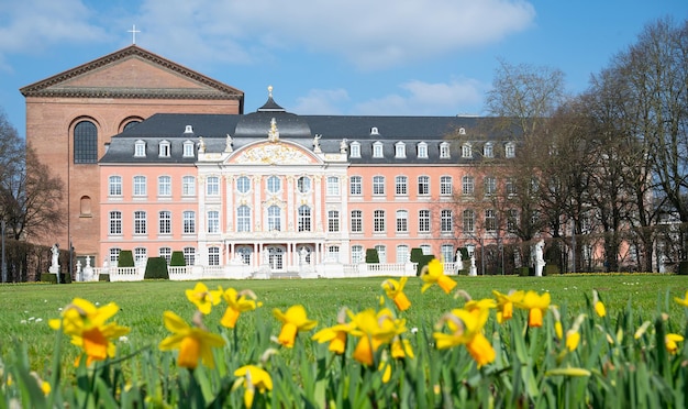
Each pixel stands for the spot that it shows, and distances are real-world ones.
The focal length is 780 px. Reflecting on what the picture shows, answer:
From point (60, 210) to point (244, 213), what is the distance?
40.5 feet

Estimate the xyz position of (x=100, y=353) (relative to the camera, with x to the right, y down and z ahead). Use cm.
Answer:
(-55, 33, 176)

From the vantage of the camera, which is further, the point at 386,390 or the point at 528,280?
the point at 528,280

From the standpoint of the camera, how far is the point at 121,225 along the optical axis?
4788cm

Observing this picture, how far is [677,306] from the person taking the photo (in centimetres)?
758

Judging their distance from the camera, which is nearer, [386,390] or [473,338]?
[473,338]

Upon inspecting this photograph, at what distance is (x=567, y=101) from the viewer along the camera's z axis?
118 feet

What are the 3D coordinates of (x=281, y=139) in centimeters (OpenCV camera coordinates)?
(-379, -399, 4775)

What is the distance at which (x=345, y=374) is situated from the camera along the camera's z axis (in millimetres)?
2260

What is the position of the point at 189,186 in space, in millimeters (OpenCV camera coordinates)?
(-9483, -1114, 48062)

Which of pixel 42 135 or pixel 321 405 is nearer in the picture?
pixel 321 405

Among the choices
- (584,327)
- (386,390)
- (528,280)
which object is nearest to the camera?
(386,390)

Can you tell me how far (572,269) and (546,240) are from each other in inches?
70.1

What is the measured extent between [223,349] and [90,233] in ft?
164

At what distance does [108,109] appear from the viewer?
52375 mm

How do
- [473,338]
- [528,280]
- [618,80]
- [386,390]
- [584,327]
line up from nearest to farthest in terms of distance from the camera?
[473,338], [386,390], [584,327], [528,280], [618,80]

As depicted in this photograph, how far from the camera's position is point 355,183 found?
162ft

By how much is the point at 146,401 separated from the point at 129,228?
47567mm

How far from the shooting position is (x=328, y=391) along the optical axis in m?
2.28

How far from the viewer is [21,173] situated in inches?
1742

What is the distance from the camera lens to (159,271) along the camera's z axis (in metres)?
40.8

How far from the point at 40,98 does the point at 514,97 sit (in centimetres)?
3118

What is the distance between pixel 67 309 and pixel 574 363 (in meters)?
1.51
